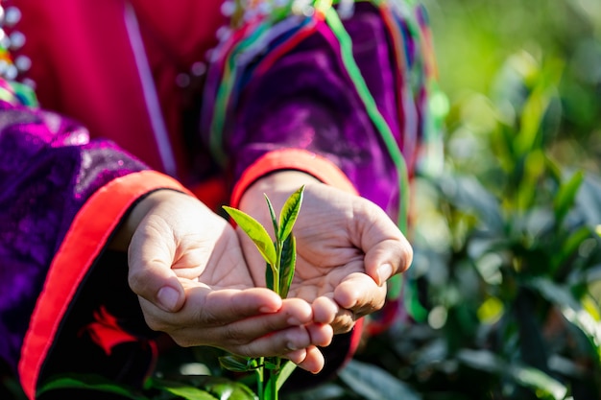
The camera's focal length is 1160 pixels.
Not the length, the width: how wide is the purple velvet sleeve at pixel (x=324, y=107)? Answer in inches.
Around 6.6 in, I'd say.
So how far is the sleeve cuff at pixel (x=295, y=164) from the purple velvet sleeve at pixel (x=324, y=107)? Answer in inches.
roughly 5.8 in
